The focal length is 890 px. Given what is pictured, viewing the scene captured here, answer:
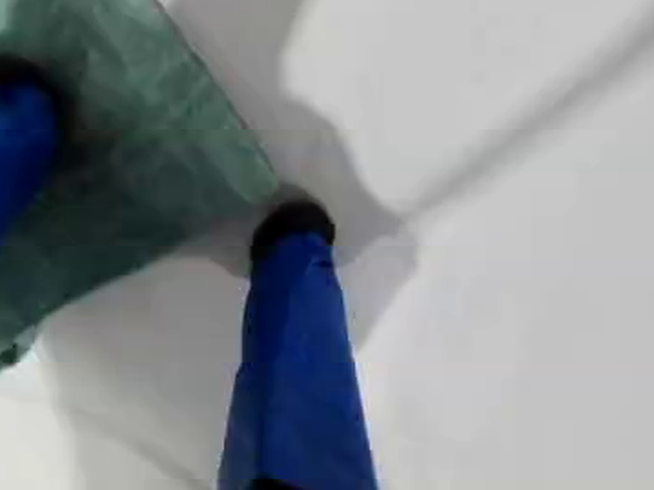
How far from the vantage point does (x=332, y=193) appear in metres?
0.175

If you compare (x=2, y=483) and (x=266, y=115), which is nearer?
(x=266, y=115)

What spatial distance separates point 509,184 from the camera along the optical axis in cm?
16.8

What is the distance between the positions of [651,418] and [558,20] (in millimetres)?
84

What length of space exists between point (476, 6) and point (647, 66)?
3.0 cm

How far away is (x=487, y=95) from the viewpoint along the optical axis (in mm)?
162

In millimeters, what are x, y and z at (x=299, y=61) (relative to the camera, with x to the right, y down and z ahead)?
(-5, -33, 164)

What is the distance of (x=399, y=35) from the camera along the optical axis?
159 mm

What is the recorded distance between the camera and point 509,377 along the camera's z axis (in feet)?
0.619

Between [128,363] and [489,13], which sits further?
[128,363]

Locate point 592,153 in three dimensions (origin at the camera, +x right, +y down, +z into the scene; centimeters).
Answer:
(4.6, -1.6, 16.3)

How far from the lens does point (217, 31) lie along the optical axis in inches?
6.48

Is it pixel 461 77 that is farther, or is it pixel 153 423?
pixel 153 423

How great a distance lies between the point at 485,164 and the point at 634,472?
0.078m

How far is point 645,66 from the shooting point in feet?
0.509

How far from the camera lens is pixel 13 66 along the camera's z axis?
0.161m

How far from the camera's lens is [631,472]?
19.4cm

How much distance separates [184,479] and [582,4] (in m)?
0.145

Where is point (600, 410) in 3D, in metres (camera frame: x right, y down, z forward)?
(0.056, 0.034, 0.188)
